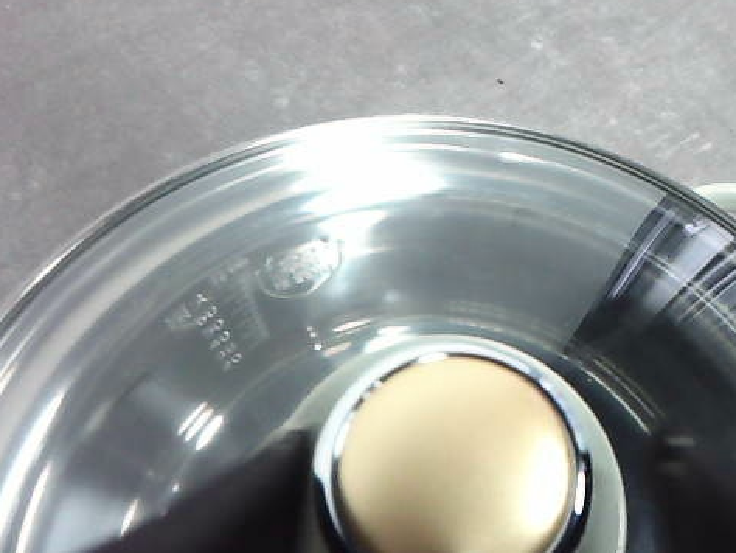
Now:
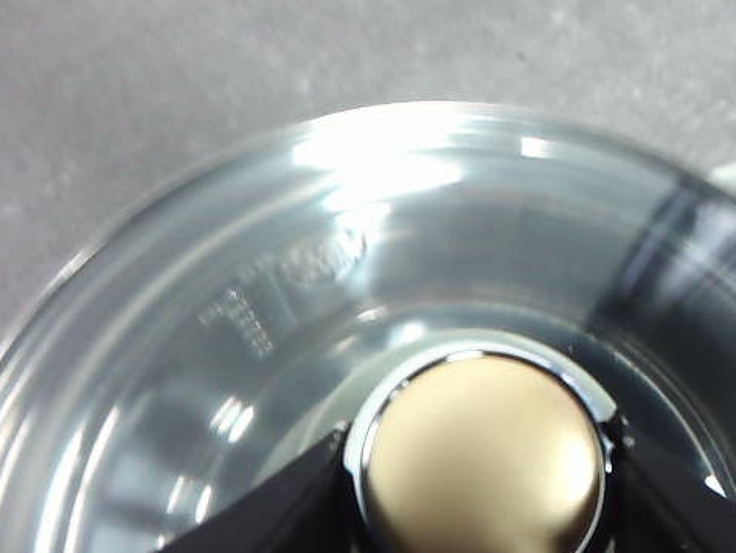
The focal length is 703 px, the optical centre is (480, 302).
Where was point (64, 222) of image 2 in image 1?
[29, 229]
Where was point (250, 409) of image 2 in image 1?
[218, 418]
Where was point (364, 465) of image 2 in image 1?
[334, 463]
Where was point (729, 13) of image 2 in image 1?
[702, 48]
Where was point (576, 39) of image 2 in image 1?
[555, 67]
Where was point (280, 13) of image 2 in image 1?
[261, 29]
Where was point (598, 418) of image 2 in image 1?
moved
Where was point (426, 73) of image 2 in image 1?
[406, 94]
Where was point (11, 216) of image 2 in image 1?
out of view
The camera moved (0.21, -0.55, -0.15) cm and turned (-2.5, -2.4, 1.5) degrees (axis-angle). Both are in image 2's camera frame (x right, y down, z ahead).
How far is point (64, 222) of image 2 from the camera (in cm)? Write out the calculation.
Same point in image 1: (29, 229)
Lens distortion: small
With the camera's turn undone = (29, 229) rotated by (2.5, 2.4, -1.5) degrees = (65, 211)
Disparity in y = 211 - 222 = -11 px
Pixels from centre = 211 - 302 = -91 px
Depth = (focal length * move down - pixels from centre * move ahead) / disparity = (703 * (-0.55) - (-91) * (-0.15)) / (-11) = (-386.65 - 13.65) / (-11) = -400.3 / (-11) = 36.4 cm
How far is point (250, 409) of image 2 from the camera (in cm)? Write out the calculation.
Same point in image 1: (218, 418)
Lens distortion: small
With the camera's turn undone = (218, 418) rotated by (2.5, 2.4, -1.5) degrees = (255, 392)
Disparity in y = 392 - 409 = -17 px
Pixels from centre = 392 - 302 = 90 px
Depth = (focal length * move down - pixels from centre * move ahead) / disparity = (703 * (-0.55) - 90 * (-0.15)) / (-17) = (-386.65 - (-13.5)) / (-17) = -373.15 / (-17) = 21.9 cm
